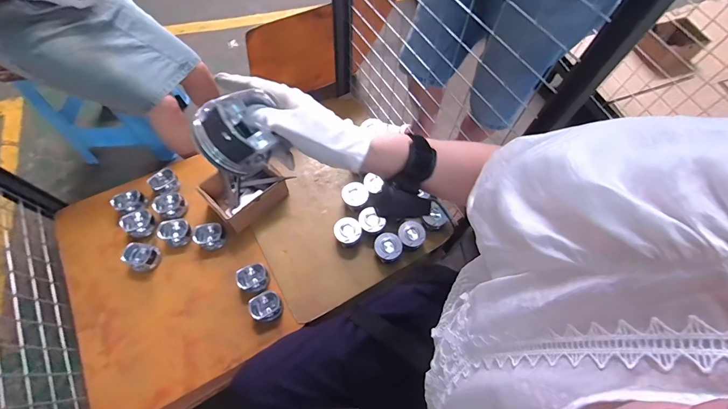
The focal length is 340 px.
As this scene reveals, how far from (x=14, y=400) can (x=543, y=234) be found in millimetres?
927

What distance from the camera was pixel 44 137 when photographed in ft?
4.472

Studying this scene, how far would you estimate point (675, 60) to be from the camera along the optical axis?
1.032 meters

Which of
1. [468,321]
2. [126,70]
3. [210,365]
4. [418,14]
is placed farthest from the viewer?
[126,70]

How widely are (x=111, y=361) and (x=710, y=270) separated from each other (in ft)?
3.544

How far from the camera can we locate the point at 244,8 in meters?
2.309

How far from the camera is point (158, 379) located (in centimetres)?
82.0

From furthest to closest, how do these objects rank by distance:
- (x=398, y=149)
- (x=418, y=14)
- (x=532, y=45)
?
(x=418, y=14) > (x=532, y=45) > (x=398, y=149)

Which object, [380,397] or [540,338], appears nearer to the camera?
[540,338]

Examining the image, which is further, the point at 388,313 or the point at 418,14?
the point at 418,14

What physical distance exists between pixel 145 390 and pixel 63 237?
0.484 m

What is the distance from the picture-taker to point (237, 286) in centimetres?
87.6

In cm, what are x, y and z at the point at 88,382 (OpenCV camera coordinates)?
(-64.9, 42.1, 79.6)

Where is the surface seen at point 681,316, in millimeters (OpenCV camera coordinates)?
(161, 57, 171)

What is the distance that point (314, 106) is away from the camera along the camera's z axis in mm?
336

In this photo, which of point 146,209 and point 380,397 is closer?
point 380,397

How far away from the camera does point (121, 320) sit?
868mm

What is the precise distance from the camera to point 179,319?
0.872 m

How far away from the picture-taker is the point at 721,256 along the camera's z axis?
15.6cm

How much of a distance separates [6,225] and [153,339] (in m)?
0.438

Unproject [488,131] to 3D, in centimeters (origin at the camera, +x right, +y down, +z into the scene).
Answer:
(24.7, -14.7, 67.3)

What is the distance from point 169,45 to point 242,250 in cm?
64.2

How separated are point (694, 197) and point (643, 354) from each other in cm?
8.6
